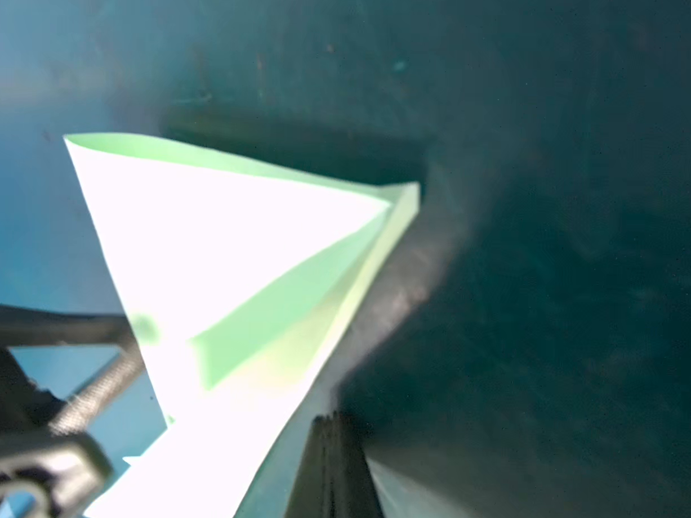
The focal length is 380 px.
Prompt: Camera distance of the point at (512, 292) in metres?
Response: 0.060 m or so.

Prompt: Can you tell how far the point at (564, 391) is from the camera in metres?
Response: 0.062 m, roughly.

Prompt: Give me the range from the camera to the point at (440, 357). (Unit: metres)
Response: 0.072 m, roughly.

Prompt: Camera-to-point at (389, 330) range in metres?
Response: Depth: 0.076 m.

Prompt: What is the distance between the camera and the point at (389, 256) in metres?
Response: Close to 0.069 m.

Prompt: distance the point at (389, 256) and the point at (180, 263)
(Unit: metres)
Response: ~0.056 m

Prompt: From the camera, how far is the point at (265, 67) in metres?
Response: I'd say 0.067 m.

